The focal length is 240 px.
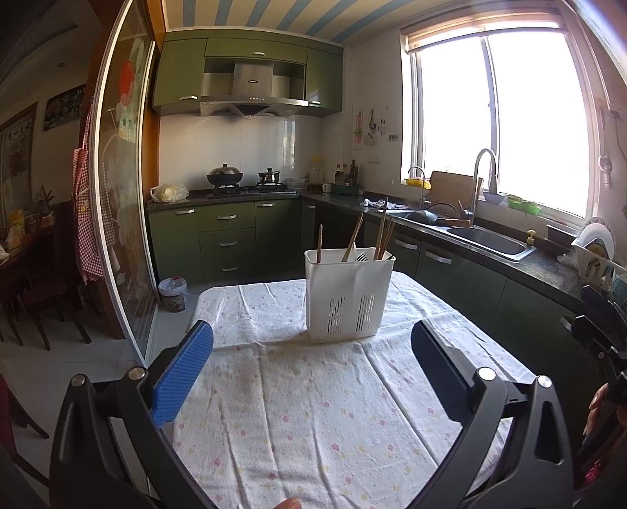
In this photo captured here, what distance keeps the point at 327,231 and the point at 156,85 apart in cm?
191.3

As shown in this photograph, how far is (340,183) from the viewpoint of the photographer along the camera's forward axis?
2.109 meters

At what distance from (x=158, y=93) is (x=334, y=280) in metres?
2.134

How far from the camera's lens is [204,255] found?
6.057 ft

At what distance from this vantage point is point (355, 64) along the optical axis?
1812 mm

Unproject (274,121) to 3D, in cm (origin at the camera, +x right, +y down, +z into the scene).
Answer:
(-38.3, -141.5, 222.9)

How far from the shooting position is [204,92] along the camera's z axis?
70.97 inches

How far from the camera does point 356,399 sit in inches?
11.70

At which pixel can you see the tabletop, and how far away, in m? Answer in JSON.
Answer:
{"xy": [314, 411], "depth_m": 0.277}

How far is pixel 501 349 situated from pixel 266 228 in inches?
73.61

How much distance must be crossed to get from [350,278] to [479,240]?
41.34 inches

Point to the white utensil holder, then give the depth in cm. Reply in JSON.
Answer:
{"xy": [349, 294], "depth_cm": 38.7}

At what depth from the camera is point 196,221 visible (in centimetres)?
172.5

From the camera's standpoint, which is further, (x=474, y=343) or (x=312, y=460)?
(x=474, y=343)

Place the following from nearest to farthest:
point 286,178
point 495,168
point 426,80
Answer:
point 495,168 < point 426,80 < point 286,178

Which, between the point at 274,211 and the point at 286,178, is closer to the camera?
the point at 274,211

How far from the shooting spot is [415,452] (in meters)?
0.203

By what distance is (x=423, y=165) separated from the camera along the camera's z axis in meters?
1.604

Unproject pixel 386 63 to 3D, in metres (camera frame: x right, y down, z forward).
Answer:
(0.639, -1.636, 1.484)
